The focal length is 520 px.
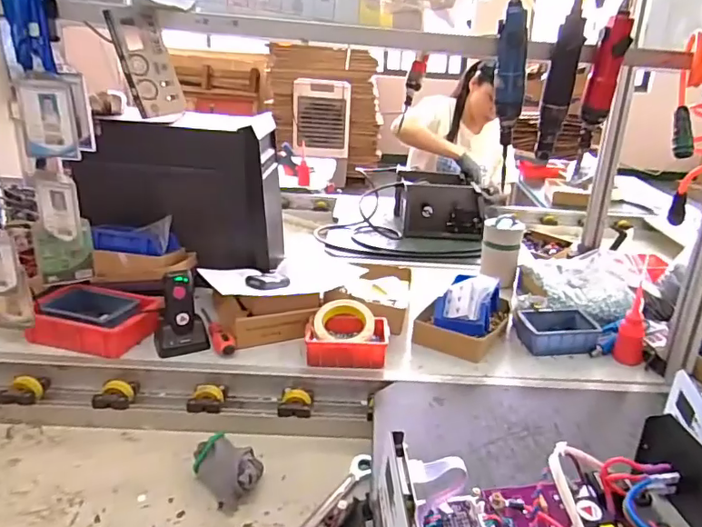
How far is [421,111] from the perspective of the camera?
1.941 m

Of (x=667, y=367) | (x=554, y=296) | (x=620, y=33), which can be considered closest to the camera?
(x=620, y=33)

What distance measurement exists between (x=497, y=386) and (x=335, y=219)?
3.229 ft

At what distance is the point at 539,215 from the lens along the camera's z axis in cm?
204.8

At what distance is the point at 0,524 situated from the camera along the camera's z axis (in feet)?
2.418

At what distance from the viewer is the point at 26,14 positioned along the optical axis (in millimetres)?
709

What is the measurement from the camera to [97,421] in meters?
0.902

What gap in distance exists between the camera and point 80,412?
906mm

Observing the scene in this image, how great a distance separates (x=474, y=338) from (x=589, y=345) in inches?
9.18

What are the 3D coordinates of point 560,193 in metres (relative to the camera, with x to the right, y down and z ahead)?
(0.932, -0.311, 2.187)

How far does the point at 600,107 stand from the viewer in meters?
0.691

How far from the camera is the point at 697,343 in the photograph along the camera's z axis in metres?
0.861

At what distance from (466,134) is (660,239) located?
0.862 m

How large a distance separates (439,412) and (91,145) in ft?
2.152

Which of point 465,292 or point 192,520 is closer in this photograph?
point 192,520

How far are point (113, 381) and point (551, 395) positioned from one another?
0.740 meters

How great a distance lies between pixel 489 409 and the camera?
0.815 meters

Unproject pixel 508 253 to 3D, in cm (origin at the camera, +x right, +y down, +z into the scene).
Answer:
(40.1, -2.5, 126.9)

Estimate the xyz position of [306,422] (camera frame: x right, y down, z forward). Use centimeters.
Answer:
(-6.8, 25.8, 86.1)

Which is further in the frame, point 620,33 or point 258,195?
point 258,195

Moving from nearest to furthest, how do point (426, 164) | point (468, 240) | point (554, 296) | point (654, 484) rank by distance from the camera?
point (654, 484), point (554, 296), point (468, 240), point (426, 164)

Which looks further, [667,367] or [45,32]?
[667,367]

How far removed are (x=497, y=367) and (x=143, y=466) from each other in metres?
0.603
